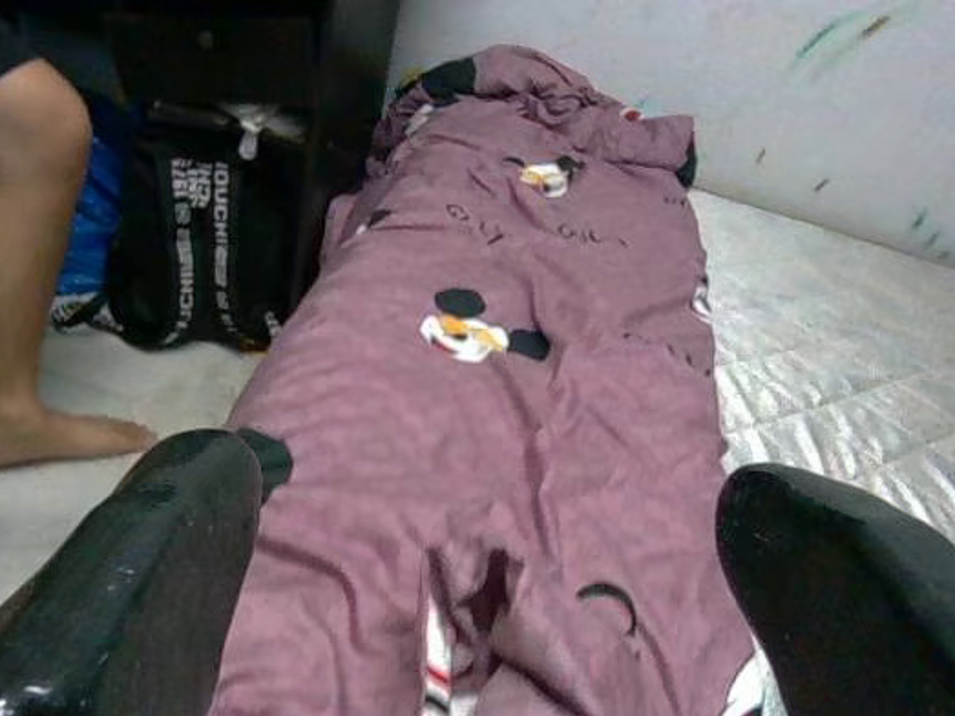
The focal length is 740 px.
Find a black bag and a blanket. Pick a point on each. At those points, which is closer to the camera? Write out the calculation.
Black bag: at (201, 251), depth ≈ 118.1 cm
Blanket: at (477, 411), depth ≈ 63.6 cm
Comparison: 63.6 < 118.1
Answer: blanket
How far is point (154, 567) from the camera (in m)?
0.07
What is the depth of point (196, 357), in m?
1.29
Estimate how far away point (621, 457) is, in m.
0.62
